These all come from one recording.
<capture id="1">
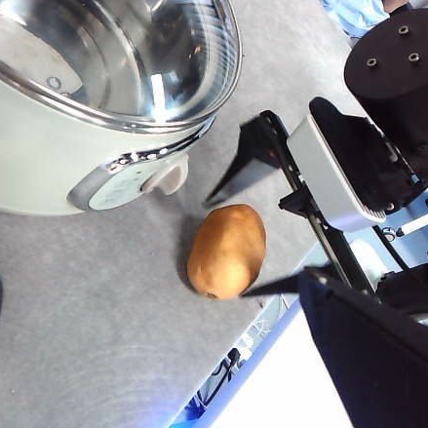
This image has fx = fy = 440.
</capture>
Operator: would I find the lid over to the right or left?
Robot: left
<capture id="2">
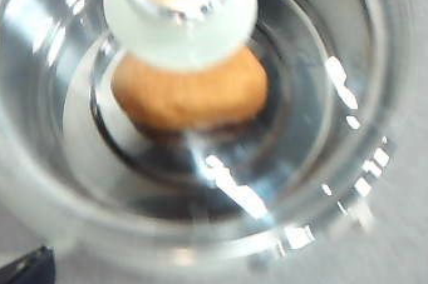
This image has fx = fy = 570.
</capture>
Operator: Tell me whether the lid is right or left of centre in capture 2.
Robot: right
